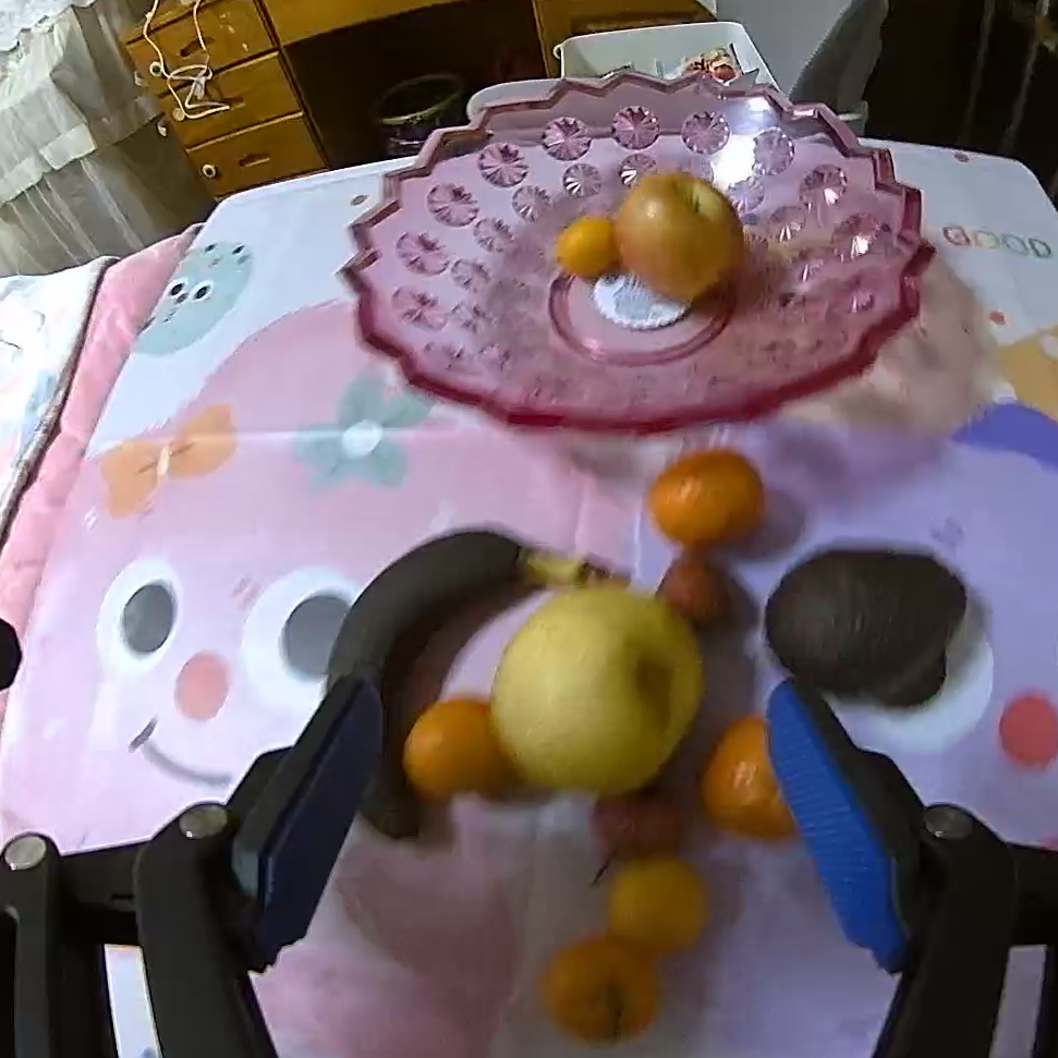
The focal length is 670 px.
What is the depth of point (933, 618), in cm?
20.0
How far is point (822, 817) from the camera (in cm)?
8.3
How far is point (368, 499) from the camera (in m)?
0.31
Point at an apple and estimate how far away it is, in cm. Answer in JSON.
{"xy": [598, 685], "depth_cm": 18.5}
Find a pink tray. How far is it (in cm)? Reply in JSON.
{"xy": [464, 298], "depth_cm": 32.3}
